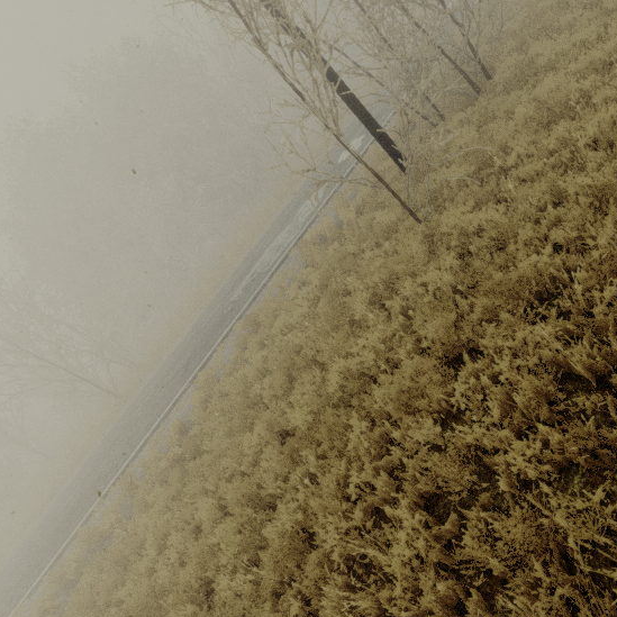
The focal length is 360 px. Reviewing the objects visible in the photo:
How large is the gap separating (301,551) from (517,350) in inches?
149

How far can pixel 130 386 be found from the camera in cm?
2266

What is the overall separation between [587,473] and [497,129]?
695 centimetres

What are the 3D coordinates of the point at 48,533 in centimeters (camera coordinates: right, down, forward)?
(-1057, 912, 1444)

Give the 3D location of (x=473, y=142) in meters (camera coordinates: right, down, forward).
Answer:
(3.53, -3.58, 7.77)

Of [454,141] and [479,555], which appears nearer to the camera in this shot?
[479,555]

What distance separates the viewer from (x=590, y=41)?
7.13m

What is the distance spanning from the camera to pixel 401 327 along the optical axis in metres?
6.20

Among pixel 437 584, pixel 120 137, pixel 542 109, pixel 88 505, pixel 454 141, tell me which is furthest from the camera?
pixel 120 137

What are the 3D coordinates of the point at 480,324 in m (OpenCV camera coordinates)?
(2.37, 0.21, 5.04)

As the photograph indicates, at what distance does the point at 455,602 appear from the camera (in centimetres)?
339

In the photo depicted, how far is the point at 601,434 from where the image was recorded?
10.2 feet

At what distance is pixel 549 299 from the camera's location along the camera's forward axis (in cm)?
469

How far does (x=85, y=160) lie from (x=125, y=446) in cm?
2585

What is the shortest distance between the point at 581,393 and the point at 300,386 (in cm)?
449

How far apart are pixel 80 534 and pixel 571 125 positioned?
49.0 feet

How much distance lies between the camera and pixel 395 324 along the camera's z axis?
613 centimetres

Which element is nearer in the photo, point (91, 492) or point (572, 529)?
point (572, 529)

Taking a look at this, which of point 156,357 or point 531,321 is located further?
point 156,357

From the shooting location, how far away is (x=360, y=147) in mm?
16170

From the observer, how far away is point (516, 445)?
3617mm

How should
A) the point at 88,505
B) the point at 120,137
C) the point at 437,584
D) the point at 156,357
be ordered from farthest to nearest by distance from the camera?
the point at 120,137, the point at 156,357, the point at 88,505, the point at 437,584
